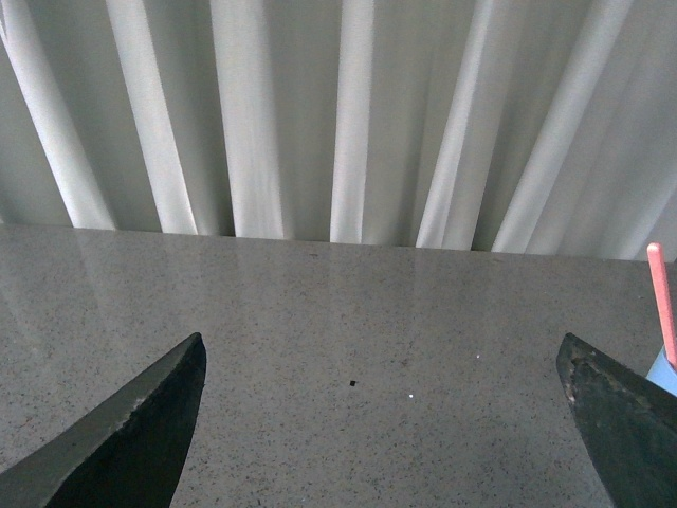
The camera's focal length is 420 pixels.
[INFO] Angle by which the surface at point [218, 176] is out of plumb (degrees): 4 deg
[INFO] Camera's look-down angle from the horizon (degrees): 30 deg
